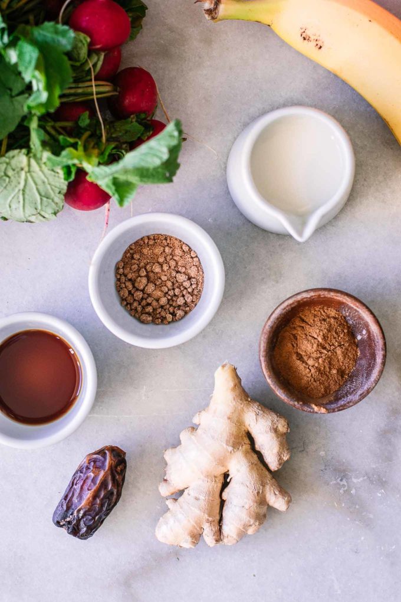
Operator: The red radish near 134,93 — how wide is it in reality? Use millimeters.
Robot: Best guess: 24 mm.
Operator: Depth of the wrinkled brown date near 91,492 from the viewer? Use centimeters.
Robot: The depth is 41.0 cm.
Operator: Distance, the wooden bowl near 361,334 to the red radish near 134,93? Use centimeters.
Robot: approx 15.2 cm
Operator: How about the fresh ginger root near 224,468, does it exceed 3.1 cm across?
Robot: yes
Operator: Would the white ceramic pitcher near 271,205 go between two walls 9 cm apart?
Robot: yes
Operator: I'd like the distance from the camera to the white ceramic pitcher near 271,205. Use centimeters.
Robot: I'd say 39.7 cm.
